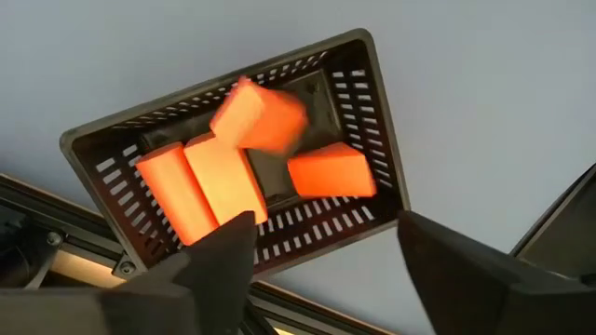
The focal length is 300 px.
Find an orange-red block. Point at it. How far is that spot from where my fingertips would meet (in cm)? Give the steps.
Where the fingertips would meet: at (328, 223), depth ≈ 11.0 cm
Orange-red block: at (330, 171), depth ≈ 18.9 cm
Ahead = object depth - fingertip depth = 18.9 - 11.0 = 7.9 cm
Right of the fingertips ≈ 0.8 cm
Down from the fingertips ≈ -1.8 cm
Total distance = sqrt(ahead^2 + right^2 + down^2) = sqrt(7.9^2 + 0.8^2 + (-1.8)^2) = 8.1 cm
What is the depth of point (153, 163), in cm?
16.5
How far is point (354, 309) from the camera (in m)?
0.28
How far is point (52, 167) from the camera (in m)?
0.19
